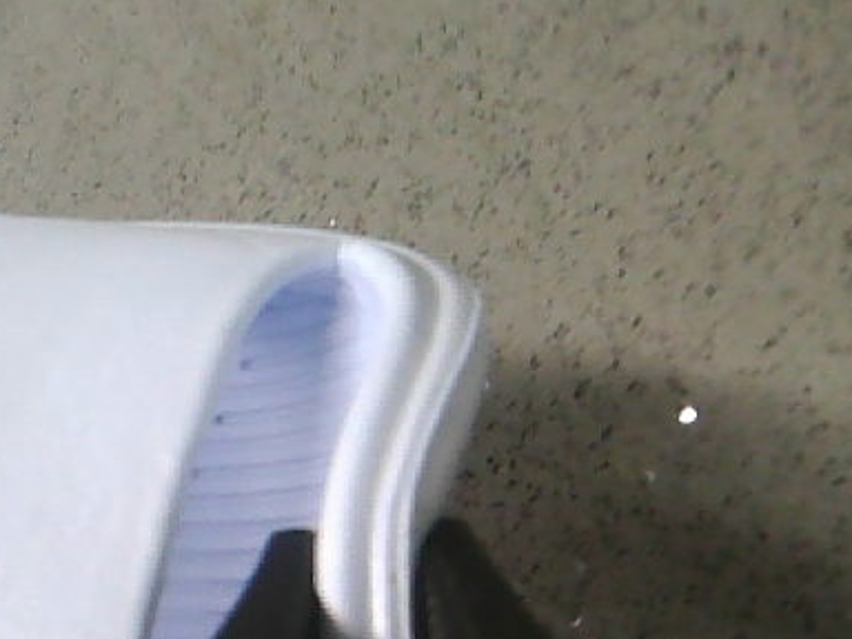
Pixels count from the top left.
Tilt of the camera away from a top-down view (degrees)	41 degrees
